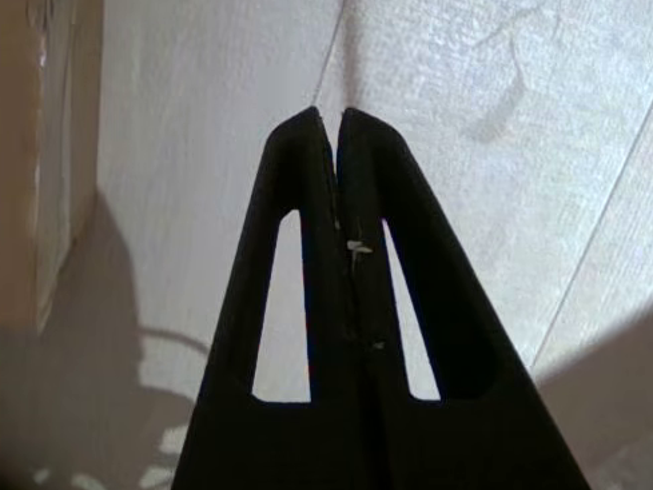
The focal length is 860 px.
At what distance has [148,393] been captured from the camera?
620 millimetres

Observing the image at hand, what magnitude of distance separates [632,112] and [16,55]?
1.192ft

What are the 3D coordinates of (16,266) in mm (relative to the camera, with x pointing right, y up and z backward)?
(-145, -10, -394)

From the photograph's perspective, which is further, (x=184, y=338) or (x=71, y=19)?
(x=184, y=338)

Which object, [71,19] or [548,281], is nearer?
[71,19]

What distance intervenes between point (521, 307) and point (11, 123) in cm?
36.5

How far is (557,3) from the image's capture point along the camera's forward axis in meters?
0.498

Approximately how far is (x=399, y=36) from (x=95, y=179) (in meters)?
0.212

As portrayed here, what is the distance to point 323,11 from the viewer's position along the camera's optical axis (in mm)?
497

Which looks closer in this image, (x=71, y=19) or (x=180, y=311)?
(x=71, y=19)

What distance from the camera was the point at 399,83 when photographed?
521 millimetres

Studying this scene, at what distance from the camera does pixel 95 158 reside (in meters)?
0.531

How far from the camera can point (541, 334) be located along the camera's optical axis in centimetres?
60.8

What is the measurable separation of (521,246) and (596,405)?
0.459 feet

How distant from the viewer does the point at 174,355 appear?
60.7cm

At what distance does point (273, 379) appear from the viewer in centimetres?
60.0

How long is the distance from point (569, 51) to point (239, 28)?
196 mm

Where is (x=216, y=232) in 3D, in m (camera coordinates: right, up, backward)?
(-0.073, 0.009, -0.565)

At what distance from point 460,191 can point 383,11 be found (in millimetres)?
127

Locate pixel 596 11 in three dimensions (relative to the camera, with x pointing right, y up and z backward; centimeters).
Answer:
(15.6, 13.6, -50.0)

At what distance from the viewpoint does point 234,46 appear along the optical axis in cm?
50.6
